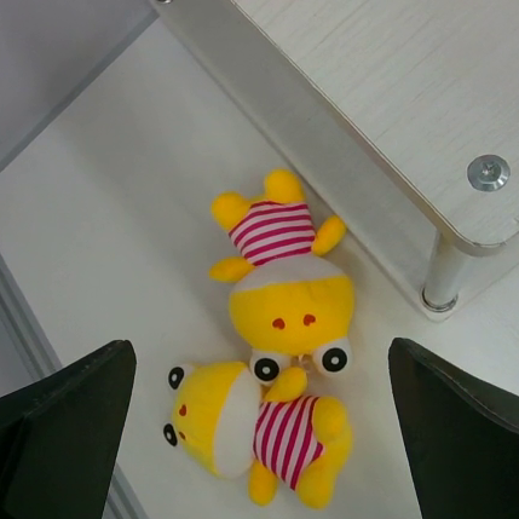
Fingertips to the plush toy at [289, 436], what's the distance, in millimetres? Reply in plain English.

Around 298 millimeters to the plush toy at [289, 436].

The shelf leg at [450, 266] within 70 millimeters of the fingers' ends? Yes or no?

no

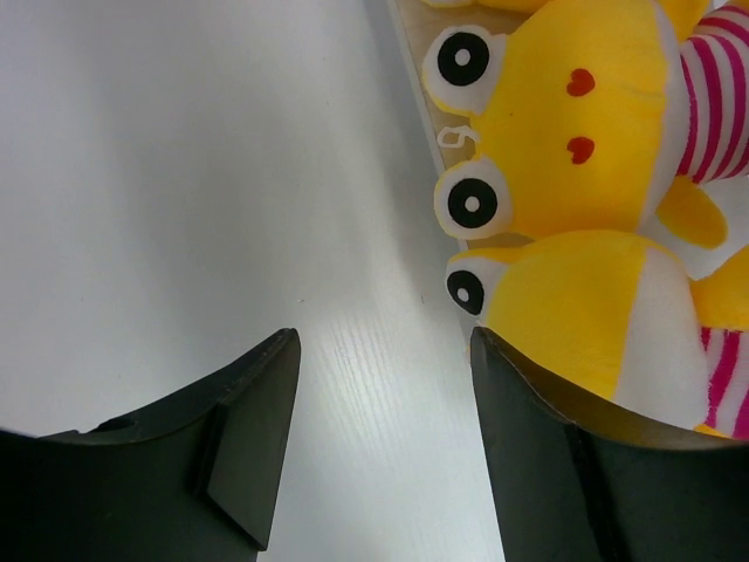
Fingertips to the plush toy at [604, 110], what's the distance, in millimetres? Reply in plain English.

Around 135 millimeters to the plush toy at [604, 110].

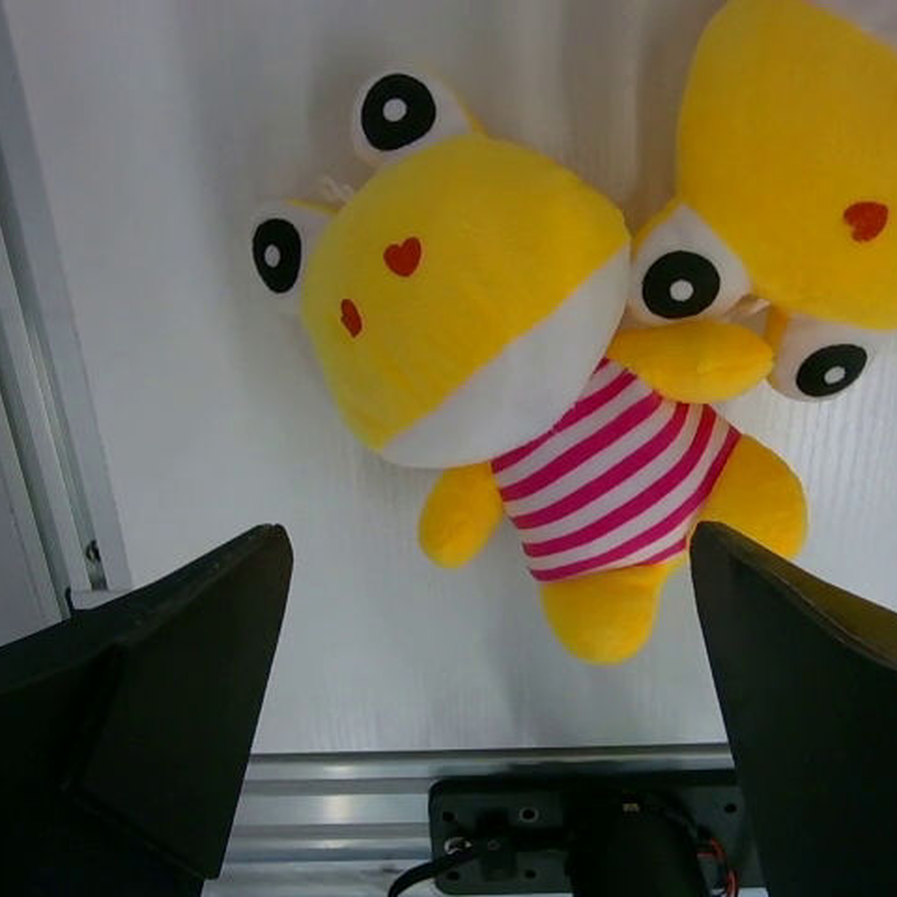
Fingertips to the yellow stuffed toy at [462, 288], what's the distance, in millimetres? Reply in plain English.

Around 82 millimeters to the yellow stuffed toy at [462, 288].

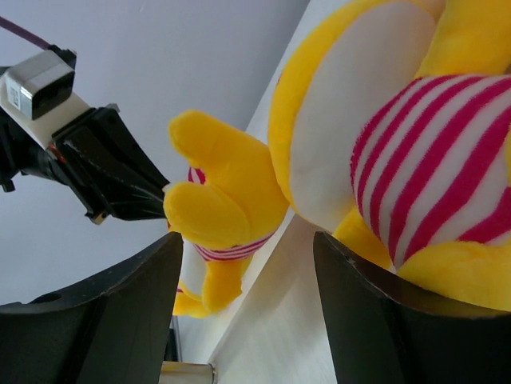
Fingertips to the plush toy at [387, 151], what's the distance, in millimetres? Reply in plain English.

Around 72 millimeters to the plush toy at [387, 151].

